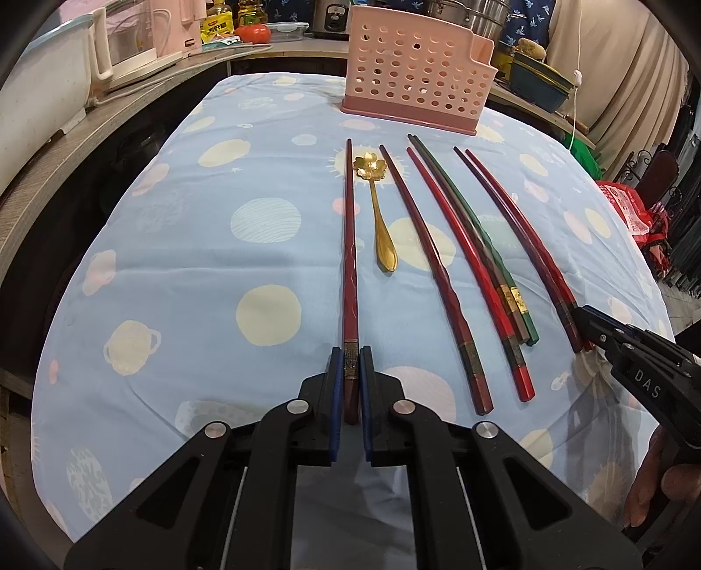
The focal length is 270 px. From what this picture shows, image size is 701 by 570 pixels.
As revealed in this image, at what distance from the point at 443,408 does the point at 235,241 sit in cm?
15.4

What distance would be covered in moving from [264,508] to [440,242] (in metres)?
0.176

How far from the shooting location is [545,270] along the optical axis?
0.568 ft

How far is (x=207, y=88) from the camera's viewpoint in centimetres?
41.8

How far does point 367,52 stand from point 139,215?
0.287 meters

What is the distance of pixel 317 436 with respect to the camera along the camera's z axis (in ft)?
0.213

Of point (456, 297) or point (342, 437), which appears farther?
point (456, 297)

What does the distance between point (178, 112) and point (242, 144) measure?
0.408 metres

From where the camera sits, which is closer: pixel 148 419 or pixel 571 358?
pixel 148 419

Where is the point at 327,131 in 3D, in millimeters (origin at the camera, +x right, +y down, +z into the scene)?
(-24, -161, 251)

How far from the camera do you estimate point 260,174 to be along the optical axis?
0.656 feet

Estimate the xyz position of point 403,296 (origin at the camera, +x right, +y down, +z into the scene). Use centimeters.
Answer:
(3.0, 0.7, 14.9)

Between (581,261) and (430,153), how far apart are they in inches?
7.36

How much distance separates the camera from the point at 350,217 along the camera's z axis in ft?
0.585

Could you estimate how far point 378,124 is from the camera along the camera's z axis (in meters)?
0.273

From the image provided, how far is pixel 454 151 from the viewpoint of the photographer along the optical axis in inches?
10.17

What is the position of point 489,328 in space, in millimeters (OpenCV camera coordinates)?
(82, 26, 143)

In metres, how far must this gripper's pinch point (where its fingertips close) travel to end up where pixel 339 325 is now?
0.016

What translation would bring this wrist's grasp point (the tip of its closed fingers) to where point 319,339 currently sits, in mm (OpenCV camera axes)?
(-15, -8, 0)

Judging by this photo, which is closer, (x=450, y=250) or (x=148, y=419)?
(x=148, y=419)

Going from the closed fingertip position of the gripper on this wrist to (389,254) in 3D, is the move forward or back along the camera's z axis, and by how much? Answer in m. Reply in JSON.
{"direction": "forward", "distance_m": 0.031}

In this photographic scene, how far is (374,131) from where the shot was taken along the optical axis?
10.25 inches

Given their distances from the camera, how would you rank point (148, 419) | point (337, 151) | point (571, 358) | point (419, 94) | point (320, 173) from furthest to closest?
point (419, 94) > point (337, 151) > point (320, 173) > point (571, 358) > point (148, 419)

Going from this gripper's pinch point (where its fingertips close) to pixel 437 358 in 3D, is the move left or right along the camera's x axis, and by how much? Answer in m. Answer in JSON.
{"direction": "right", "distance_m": 0.045}

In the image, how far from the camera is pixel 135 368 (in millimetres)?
107

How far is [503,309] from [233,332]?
0.157 metres

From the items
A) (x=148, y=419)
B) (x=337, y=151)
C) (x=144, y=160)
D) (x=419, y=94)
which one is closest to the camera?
(x=148, y=419)
